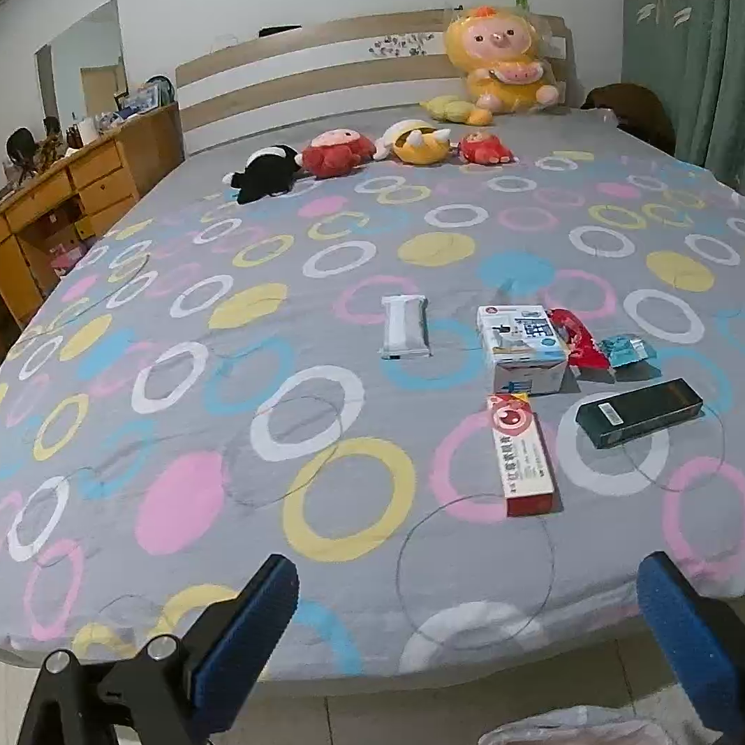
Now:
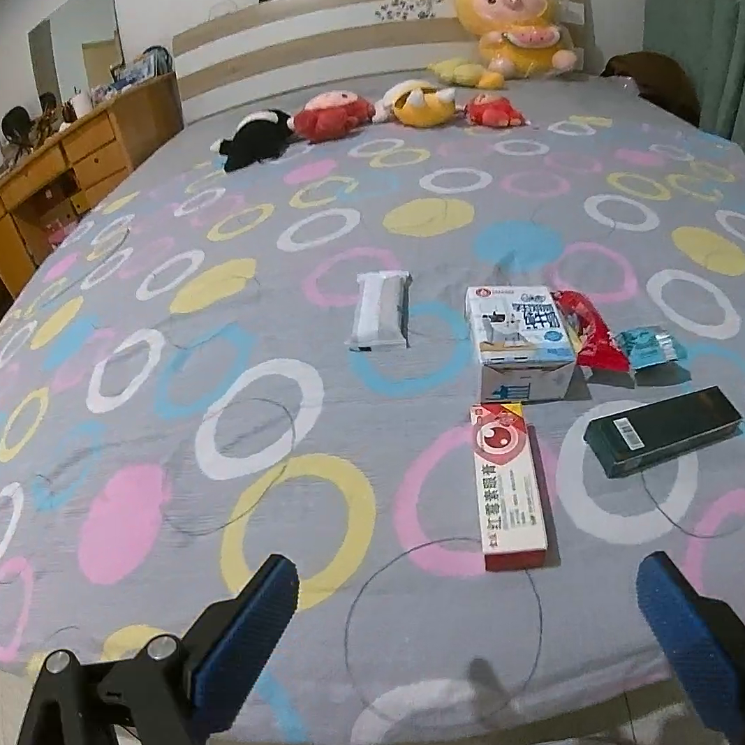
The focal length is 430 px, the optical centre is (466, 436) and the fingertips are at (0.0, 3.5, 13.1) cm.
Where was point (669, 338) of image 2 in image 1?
[642, 342]
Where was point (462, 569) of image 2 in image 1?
[488, 516]
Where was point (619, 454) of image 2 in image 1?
[604, 429]
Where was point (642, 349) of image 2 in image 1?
[619, 351]
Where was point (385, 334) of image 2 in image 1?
[412, 345]
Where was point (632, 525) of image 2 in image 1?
[618, 481]
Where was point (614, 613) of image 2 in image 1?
[608, 547]
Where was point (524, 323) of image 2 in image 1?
[525, 333]
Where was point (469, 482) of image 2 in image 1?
[489, 452]
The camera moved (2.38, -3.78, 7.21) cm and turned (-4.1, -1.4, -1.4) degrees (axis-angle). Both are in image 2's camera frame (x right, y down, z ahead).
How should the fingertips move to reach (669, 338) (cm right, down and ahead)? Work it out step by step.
Same point in image 1: (642, 342)
Lens distortion: large, but it has little effect on this depth
Without the rotation = (642, 342) rotated by (4.1, 1.4, 1.4) degrees = (660, 313)
Shift in y = 313 − 338 = -25 px
Pixels from centre = 313 − 436 = -123 px
Depth = (focal length × move down − pixels from centre × move ahead) / shift = (430 × (-3.78) − (-123) × 7.21) / (-25) = (-1625.4 − (-886.83)) / (-25) = -738.57 / (-25) = 29.5 cm
Right of the camera ≈ 15.5 cm
Down from the camera ≈ -7.4 cm
From the fingertips = (right, down, depth) − fingertips = (15.5, -7.4, 29.5) − (0.0, 3.5, 13.1) = (15.5, -10.9, 16.4) cm
Is that point where the fingertips would close? no
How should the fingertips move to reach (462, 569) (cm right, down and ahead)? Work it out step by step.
Same point in image 1: (488, 516)
Lens distortion: small
Without the rotation = (488, 516) rotated by (4.1, 1.4, 1.4) degrees = (497, 485)
Shift in y = 485 − 569 = -84 px
Pixels from centre = 485 − 436 = 49 px
Depth = (focal length × move down − pixels from centre × move ahead) / shift = (430 × (-3.78) − 49 × 7.21) / (-84) = (-1625.4 − 353.29) / (-84) = -1978.69 / (-84) = 23.6 cm
Right of the camera ≈ -0.2 cm
Down from the camera ≈ 7.5 cm
From the fingertips = (right, down, depth) − fingertips = (-0.2, 7.5, 23.6) − (0.0, 3.5, 13.1) = (-0.2, 4.0, 10.5) cm
Is that point where the fingertips would close? no
